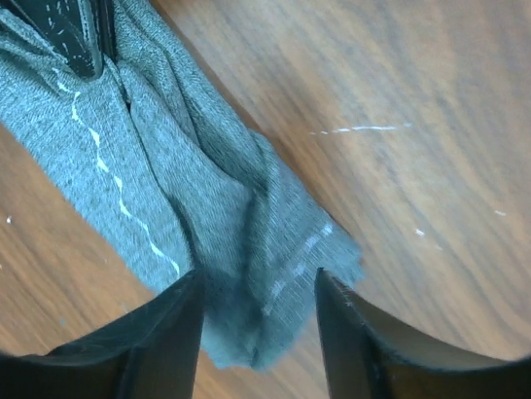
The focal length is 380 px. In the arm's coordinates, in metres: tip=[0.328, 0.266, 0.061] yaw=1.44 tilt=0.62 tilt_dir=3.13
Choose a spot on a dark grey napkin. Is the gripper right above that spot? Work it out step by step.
Dark grey napkin: pixel (141, 145)
Spot straight below the gripper: (262, 265)
Error right in the picture ~ -0.051 m
Error up in the picture ~ 0.050 m
Picture right, in the arm's axes = (cos(yaw), sin(yaw)) = (cos(1.44), sin(1.44)) = (0.130, 0.991)
Picture up, in the arm's axes = (-sin(yaw), cos(yaw)) = (-0.991, 0.130)
Move = error right * picture right + error up * picture up = -0.051 * (0.130, 0.991) + 0.050 * (-0.991, 0.130) = (-0.056, -0.044) m
Target = tip + move = (0.328, 0.266) + (-0.056, -0.044) = (0.272, 0.222) m
Distance to move = sqrt((-0.056)**2 + (-0.044)**2) = 0.071 m
Lined up (within 0.02 m)? 0.071 >= 0.02, so no
